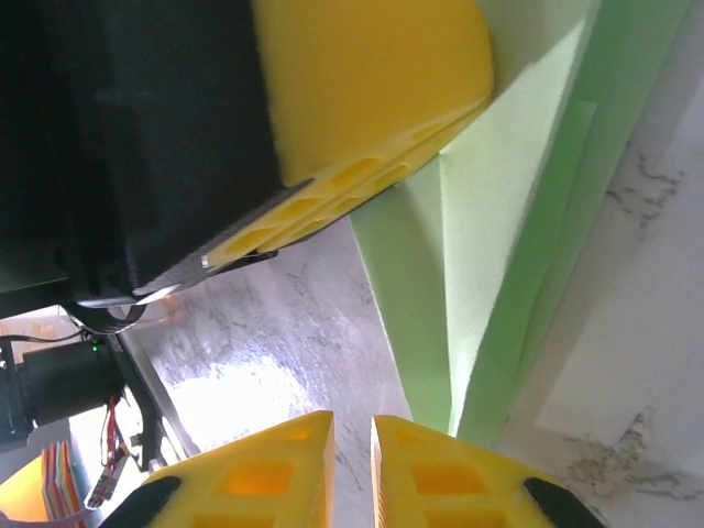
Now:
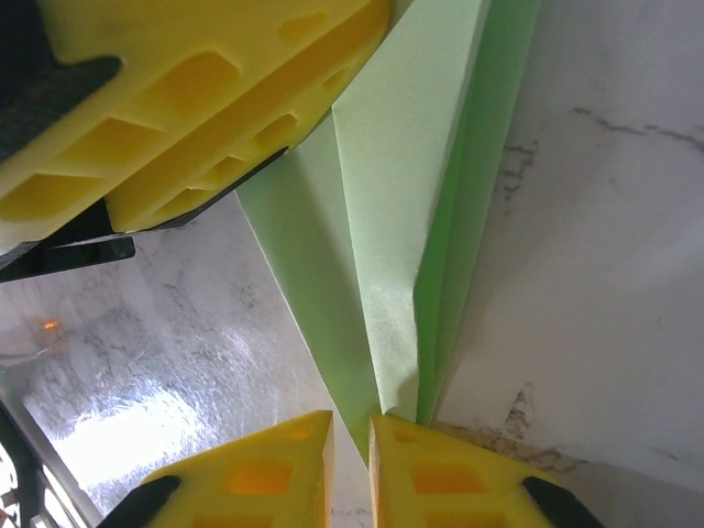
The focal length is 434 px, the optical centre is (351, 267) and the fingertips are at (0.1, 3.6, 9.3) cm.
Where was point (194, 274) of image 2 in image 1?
[316, 267]
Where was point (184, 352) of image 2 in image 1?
[300, 336]
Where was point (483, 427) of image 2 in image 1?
[595, 442]
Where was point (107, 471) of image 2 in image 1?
[217, 430]
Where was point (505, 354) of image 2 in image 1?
[626, 375]
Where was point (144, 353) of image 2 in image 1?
[263, 332]
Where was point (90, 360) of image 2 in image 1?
[213, 333]
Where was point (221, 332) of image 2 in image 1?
[337, 322]
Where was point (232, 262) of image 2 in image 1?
[355, 259]
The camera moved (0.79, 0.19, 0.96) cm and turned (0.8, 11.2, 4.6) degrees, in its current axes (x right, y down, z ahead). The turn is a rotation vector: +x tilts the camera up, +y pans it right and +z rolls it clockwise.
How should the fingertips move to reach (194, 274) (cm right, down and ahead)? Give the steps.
Match in image 1: (316, 267)
Lens distortion: small
With the camera's turn undone = (316, 267) rotated by (-0.8, -11.2, -4.6) degrees = (229, 280)
Shift in x = 229 - 194 = 35 px
Pixels from centre = 229 - 351 = -122 px
Depth = (focal length * move right - pixels from centre * move ahead) / shift = (434 * 0.79 - (-122) * 0.96) / 35 = (342.86 - (-117.12)) / 35 = 459.98 / 35 = 13.1 cm
Right of the camera = (x - centre x) * depth / focal length = (194 - 351) * 13.1 / 434 = -4.7 cm
Down from the camera = (y - centre y) * depth / focal length = (274 - 267) * 13.1 / 434 = 0.2 cm
From the fingertips = (right, down, depth) - fingertips = (-4.7, 0.2, 13.1) - (0.1, 3.6, 9.3) = (-4.8, -3.4, 3.8) cm
Would the fingertips close on that exact spot? no
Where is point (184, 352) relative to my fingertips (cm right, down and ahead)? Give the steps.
Match in image 1: (300, 336)
Lens distortion: small
With the camera's turn undone = (300, 336) rotated by (-0.8, -11.2, -4.6) degrees = (217, 353)
Shift in x = 217 - 184 = 33 px
Pixels from centre = 217 - 351 = -134 px
Depth = (focal length * move right - pixels from centre * move ahead) / shift = (434 * 0.79 - (-134) * 0.96) / 33 = (342.86 - (-128.64)) / 33 = 471.5 / 33 = 14.3 cm
Right of the camera = (x - centre x) * depth / focal length = (184 - 351) * 14.3 / 434 = -5.5 cm
Down from the camera = (y - centre y) * depth / focal length = (352 - 267) * 14.3 / 434 = 2.8 cm
From the fingertips = (right, down, depth) - fingertips = (-5.5, 2.8, 14.3) - (0.1, 3.6, 9.3) = (-5.6, -0.8, 5.0) cm
Would the fingertips close on that exact spot? no
